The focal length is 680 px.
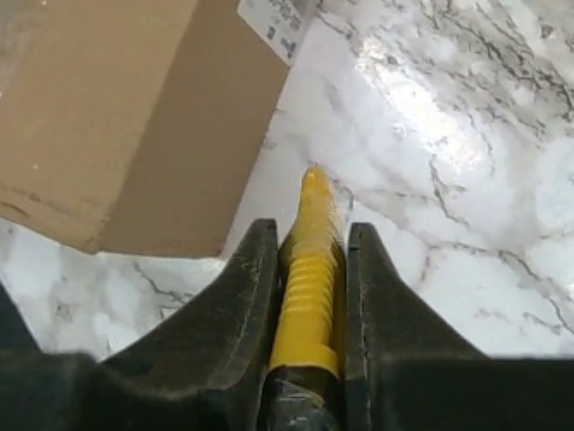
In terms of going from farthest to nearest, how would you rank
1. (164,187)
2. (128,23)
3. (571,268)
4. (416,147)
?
(416,147)
(571,268)
(164,187)
(128,23)

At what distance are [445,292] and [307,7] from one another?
0.468 feet

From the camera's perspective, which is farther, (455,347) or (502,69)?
(502,69)

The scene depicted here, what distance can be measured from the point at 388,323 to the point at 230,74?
18.2cm

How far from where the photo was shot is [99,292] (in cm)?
33.2

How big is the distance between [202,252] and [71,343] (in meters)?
0.086

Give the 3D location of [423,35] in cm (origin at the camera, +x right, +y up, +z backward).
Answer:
(6.3, 8.3, -30.1)

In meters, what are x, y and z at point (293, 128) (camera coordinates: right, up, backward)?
(0.003, 0.041, -0.314)

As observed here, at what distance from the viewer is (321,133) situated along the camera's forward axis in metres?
0.310

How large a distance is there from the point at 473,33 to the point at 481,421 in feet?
0.943

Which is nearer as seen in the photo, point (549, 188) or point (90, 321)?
point (549, 188)

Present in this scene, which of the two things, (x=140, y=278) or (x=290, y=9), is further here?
(x=140, y=278)

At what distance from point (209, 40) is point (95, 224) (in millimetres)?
72

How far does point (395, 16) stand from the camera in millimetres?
306

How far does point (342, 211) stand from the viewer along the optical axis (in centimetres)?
30.4

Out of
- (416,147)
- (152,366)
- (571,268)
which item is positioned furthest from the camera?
(416,147)

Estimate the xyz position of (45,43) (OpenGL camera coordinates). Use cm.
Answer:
(-7.8, 5.6, -22.2)

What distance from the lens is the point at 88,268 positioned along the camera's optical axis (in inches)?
13.18

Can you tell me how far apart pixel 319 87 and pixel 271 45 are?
0.037 m

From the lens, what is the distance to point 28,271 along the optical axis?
34.4 cm

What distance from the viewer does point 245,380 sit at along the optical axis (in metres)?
0.079

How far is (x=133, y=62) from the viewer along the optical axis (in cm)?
21.5

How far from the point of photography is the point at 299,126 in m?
0.313
